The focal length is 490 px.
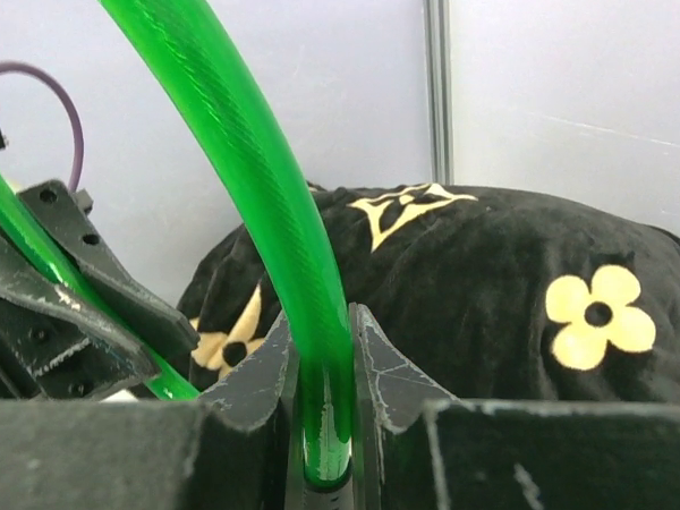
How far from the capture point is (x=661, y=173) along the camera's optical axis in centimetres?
57.8

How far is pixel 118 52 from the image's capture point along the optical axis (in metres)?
0.645

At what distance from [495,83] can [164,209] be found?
0.551 m

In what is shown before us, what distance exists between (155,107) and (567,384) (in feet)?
2.041

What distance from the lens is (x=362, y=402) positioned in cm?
8.0

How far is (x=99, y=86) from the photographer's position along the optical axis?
65.2 centimetres

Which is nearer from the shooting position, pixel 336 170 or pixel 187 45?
pixel 187 45

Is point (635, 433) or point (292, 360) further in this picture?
point (292, 360)

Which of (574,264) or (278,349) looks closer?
(278,349)

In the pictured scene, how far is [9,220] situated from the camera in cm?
19.9

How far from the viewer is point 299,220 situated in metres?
0.089

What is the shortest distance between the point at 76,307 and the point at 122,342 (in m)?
0.028

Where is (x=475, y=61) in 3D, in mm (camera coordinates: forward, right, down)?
(789, 217, -311)

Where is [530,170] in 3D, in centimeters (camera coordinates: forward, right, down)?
(76.2, 29.6, -13.1)

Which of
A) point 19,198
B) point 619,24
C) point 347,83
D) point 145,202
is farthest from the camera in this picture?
point 347,83

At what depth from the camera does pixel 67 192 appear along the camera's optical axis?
23.7 centimetres

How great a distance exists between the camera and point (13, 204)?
199 millimetres

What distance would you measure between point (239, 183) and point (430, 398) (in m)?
0.047

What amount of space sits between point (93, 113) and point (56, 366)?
55.5 centimetres

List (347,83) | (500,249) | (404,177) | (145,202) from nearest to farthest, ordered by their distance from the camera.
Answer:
(500,249) < (145,202) < (347,83) < (404,177)

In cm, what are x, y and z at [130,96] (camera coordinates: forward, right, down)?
(67.4, -29.0, -21.9)

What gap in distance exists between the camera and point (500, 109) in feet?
2.541

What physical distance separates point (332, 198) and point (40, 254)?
448 mm
